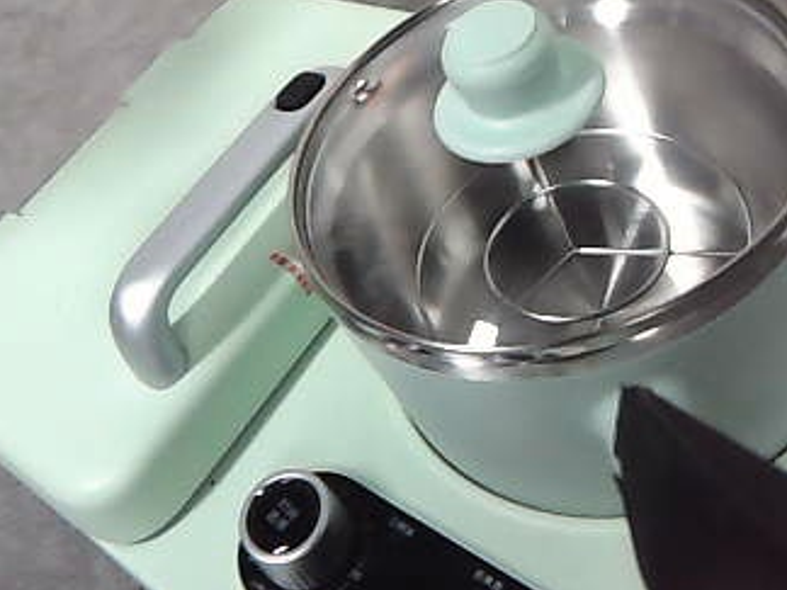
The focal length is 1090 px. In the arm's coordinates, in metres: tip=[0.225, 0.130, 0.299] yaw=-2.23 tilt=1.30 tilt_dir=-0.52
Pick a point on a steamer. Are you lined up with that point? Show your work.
Steamer: pixel (567, 193)
Going straight down, the gripper lands: below the image
Error right in the image ≈ 0.031 m
Error up in the image ≈ 0.181 m
Image right, in the arm's axes = (cos(yaw), sin(yaw)) = (cos(-2.23), sin(-2.23)) = (-0.612, -0.790)
Image up, in the arm's axes = (-sin(yaw), cos(yaw)) = (0.790, -0.612)
Move = error right · image right + error up · image up = 0.031 · (-0.612, -0.790) + 0.181 · (0.790, -0.612) = (0.124, -0.135) m
Goal = tip + move = (0.225, 0.130) + (0.124, -0.135) = (0.349, -0.005) m
Distance to move = √(0.124² + (-0.135)²) = 0.183 m
Lined up (within 0.02 m)? 0.183 ≥ 0.02, so no
